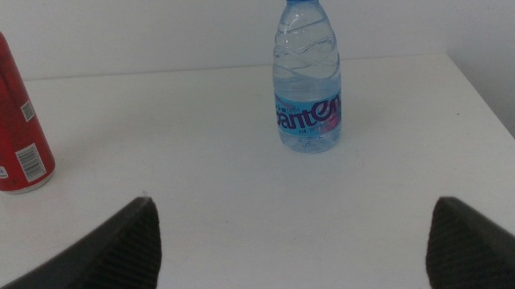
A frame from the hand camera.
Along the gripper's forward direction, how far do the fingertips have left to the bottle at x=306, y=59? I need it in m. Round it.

0.28 meters ahead.

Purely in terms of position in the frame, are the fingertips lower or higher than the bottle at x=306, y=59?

In the frame, the fingertips appear lower than the bottle at x=306, y=59.

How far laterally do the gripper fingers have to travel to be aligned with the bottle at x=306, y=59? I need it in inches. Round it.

About 1 inch right, I think.

